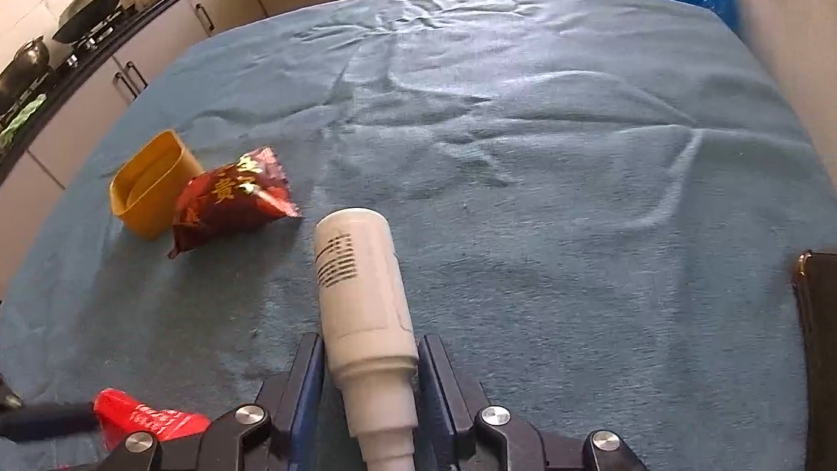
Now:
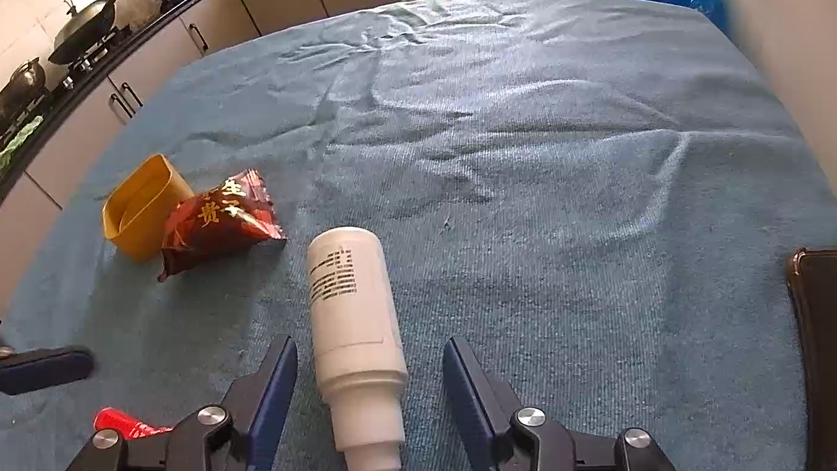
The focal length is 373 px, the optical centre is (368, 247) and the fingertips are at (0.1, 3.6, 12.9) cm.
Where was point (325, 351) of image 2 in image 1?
[335, 337]
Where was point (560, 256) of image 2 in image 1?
[577, 243]
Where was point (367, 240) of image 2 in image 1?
[374, 223]
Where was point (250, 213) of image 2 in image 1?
[266, 190]
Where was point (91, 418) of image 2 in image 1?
[93, 398]
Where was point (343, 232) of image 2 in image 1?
[350, 214]
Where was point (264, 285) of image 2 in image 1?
[280, 264]
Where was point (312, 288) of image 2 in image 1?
[319, 273]
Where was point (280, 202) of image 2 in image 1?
[296, 180]
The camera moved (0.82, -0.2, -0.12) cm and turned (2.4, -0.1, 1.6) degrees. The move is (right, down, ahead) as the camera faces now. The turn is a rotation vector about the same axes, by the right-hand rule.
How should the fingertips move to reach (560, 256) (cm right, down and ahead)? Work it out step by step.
In image 1: (577, 243)
Lens distortion: too large to triangulate
Depth by eye ~ 13.3 cm
Right of the camera ~ 7.6 cm
Down from the camera ~ 0.4 cm
From the fingertips = (right, down, depth) - fingertips = (7.6, 0.4, 13.3) - (0.1, 3.6, 12.9) = (7.5, -3.2, 0.4) cm
Between the fingers? no
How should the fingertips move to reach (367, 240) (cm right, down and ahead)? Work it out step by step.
In image 1: (374, 223)
Lens distortion: small
With the camera's turn undone = (374, 223) rotated by (-2.4, 0.1, -1.6) degrees = (374, 238)
Shift in x = 374 - 367 = 7 px, too small to triangulate
Depth by eye ~ 13.6 cm
Right of the camera = (x - centre x) * depth / focal length = (367 - 368) * 13.6 / 373 = 0.0 cm
Down from the camera = (y - centre y) * depth / focal length = (240 - 247) * 13.6 / 373 = -0.3 cm
From the fingertips = (right, down, depth) - fingertips = (0.0, -0.3, 13.6) - (0.1, 3.6, 12.9) = (-0.1, -3.9, 0.7) cm
Between the fingers? no
